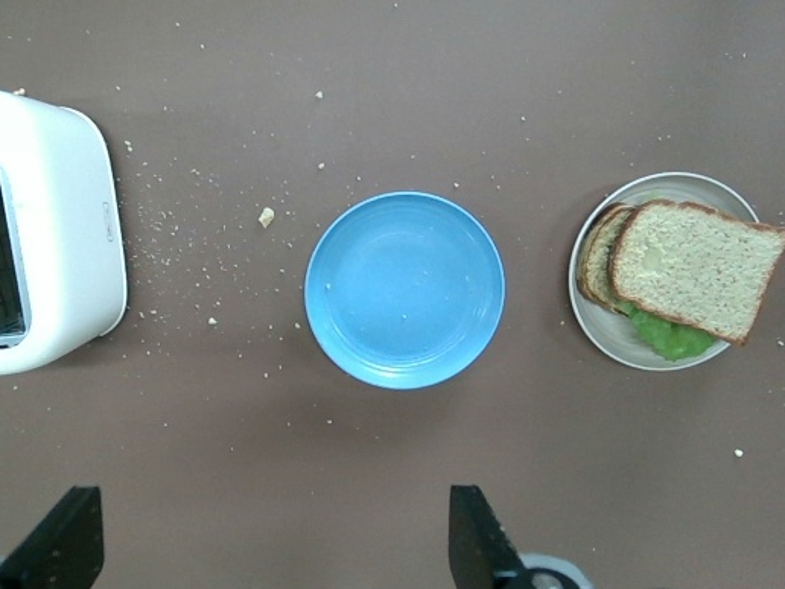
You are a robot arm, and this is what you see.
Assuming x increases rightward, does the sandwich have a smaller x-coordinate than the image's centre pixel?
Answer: no
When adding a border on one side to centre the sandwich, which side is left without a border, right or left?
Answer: left
